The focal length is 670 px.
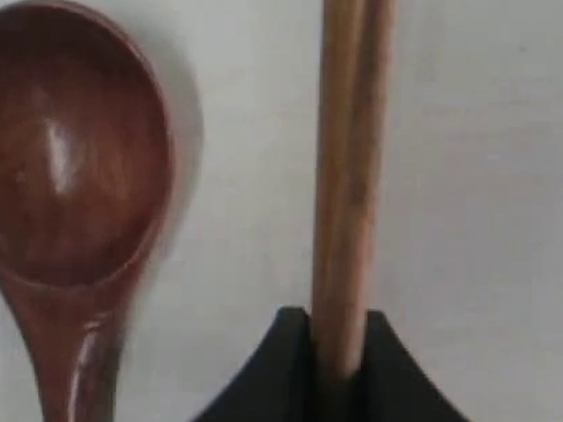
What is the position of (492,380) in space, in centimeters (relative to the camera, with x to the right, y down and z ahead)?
(4.2, 3.4, 13.5)

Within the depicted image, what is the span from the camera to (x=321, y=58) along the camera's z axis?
0.395 ft

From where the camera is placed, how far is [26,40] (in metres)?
0.116

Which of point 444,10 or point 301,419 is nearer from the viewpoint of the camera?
point 301,419

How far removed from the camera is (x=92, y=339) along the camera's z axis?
0.127 metres

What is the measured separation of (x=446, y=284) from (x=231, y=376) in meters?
0.046

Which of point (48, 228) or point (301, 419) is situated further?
point (48, 228)

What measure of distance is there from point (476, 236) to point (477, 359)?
25 mm

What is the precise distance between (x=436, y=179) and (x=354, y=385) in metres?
0.050

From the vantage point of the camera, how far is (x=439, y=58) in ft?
0.407

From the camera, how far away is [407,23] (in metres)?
0.123

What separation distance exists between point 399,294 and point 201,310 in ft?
0.127

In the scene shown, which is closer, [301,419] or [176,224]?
[301,419]

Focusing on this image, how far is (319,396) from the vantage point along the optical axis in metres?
0.095

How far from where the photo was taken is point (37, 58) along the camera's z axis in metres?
0.118

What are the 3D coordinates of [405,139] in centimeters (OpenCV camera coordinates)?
(2.4, -1.4, 12.7)

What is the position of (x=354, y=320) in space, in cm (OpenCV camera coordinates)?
(1.2, 1.8, 11.2)

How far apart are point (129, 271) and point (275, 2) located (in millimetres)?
56

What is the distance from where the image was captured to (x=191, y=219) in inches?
5.09

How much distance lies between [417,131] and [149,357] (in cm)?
6.8

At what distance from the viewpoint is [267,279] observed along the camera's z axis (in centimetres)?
13.1
